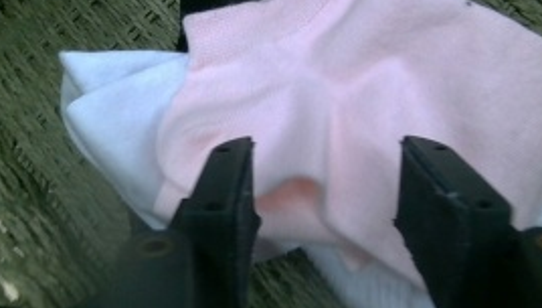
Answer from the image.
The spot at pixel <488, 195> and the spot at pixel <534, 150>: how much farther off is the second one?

0.039 m

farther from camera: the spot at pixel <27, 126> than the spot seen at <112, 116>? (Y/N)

Y

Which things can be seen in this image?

The image shows a pink fabric item, pale blue or white fabric, a dark woven surface and two black gripper fingers.

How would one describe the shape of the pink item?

It has an irregular, soft shape with folds and creases.

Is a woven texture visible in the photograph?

Yes, it is visible.

